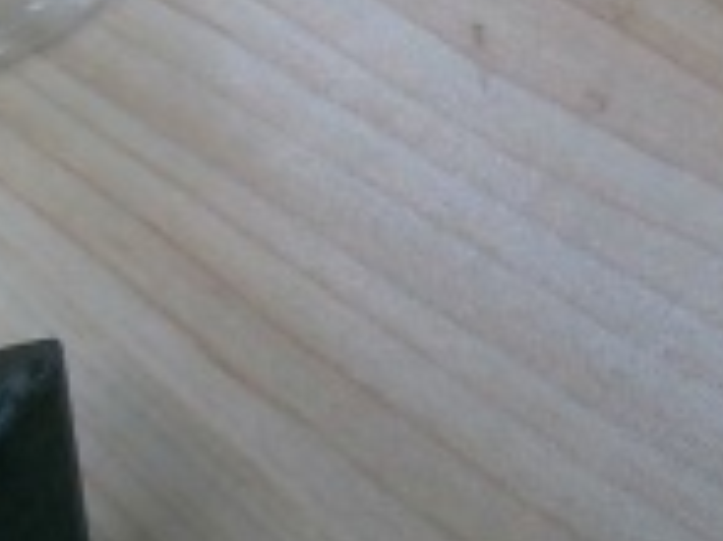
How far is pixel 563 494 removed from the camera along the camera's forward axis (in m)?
0.096

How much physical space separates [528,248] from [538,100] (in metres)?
0.019

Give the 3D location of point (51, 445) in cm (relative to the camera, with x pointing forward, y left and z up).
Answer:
(7.9, 2.1, -1.2)

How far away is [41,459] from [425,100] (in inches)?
2.37

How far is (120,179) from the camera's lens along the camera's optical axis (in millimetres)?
119

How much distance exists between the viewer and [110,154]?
0.121 metres

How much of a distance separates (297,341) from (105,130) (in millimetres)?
35

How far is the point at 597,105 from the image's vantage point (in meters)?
0.116

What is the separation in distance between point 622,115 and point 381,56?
0.028m

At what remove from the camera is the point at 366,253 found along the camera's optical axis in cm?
11.1

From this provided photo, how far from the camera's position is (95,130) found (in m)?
0.123

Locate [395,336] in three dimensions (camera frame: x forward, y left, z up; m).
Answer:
(0.106, -0.004, -0.007)

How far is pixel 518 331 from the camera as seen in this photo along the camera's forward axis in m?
0.104

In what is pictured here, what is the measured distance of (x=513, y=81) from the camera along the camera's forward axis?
0.119m

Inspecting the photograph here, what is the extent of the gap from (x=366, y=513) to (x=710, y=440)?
3.3 cm

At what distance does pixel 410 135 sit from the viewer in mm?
117

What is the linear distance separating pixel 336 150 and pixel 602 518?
49 millimetres

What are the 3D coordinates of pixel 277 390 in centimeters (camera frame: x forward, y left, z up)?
(10.5, 0.8, -1.2)
